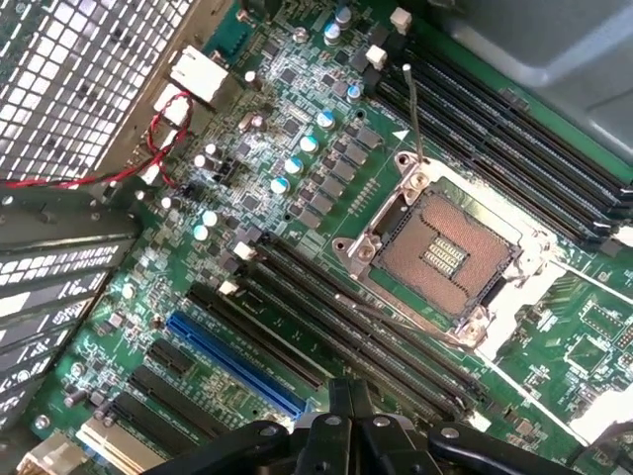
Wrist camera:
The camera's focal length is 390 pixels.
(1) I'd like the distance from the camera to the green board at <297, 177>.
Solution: 21.0 centimetres
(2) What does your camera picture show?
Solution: It shows the inside of a computer case with a green motherboard that has an open CPU socket, memory slots and expansion slots.
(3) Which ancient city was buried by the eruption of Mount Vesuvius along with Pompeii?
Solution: Herculaneum
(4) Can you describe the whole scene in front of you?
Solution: You are looking down into an open metal computer case holding a green motherboard. An open processor socket sits between two groups of dark memory slots, and there are expansion slots, including a blue one, toward the lower left. A black gripper reaches in from the bottom edge, and a red and black cable runs near the perforated metal at the upper left.
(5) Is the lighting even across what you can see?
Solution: No, some areas are bright and washed out while others are in shadow.
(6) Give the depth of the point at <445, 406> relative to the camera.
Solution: 20.9 centimetres
